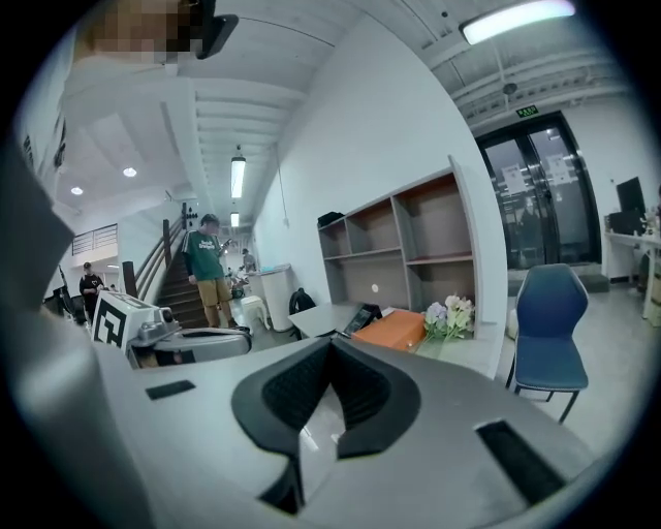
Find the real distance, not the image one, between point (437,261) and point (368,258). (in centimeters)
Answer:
46.0
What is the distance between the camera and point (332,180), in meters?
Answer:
1.049
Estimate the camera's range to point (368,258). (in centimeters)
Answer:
90.5
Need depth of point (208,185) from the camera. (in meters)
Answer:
2.366
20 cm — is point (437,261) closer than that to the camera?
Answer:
No.
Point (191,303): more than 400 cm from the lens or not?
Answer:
No.
